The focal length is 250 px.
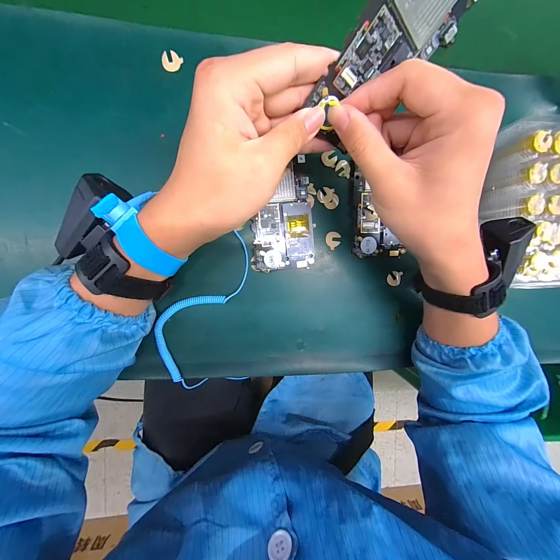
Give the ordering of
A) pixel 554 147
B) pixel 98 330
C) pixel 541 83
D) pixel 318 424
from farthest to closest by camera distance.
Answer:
pixel 318 424 > pixel 541 83 > pixel 554 147 > pixel 98 330

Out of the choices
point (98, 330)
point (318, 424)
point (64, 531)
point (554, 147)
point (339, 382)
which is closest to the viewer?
point (98, 330)

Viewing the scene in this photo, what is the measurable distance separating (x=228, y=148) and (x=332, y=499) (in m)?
0.288

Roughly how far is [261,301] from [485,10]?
1.570 ft

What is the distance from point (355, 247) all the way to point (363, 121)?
0.468 ft

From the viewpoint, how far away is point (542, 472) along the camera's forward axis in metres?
0.222

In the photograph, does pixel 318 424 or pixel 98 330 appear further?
pixel 318 424

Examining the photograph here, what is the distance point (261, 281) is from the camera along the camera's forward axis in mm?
278

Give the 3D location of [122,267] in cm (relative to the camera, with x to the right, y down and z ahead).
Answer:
(-11.0, -0.9, 17.3)

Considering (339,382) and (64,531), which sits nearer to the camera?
(64,531)

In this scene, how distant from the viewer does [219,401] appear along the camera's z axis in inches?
16.81

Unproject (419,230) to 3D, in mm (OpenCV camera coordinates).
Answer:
(99, -35, 176)

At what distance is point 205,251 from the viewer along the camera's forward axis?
264 millimetres

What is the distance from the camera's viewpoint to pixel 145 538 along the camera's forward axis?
211mm

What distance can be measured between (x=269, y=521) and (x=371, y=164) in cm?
30.0

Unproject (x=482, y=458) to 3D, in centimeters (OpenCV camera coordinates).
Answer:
(19.4, 17.1, 23.7)

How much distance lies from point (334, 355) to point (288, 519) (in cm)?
15.5

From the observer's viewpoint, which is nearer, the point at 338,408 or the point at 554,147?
the point at 554,147

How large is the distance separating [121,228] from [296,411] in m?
0.420

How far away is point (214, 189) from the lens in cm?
15.4

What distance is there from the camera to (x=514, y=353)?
226 mm

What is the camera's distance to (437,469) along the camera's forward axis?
257mm

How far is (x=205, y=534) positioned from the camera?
18.9 cm
